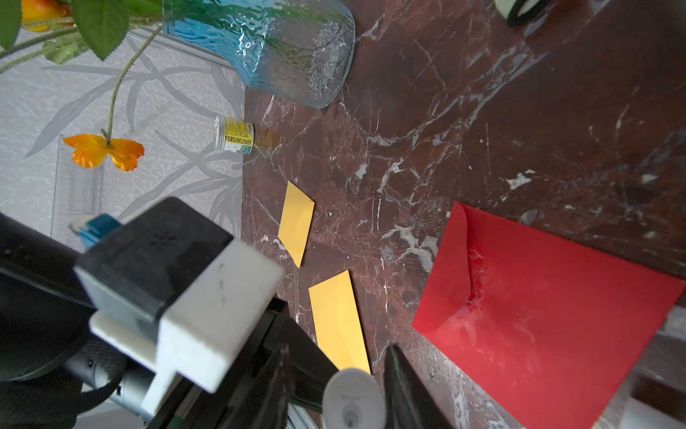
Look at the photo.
Does the end effector have to travel left to line up with the red paper envelope at pixel (544, 315)? Return a boolean.
false

my fingertips and the yellow envelope at pixel (334, 309): how far apart?
Distance from the claw tips to the yellow envelope at pixel (334, 309) is estimated at 0.232 m.

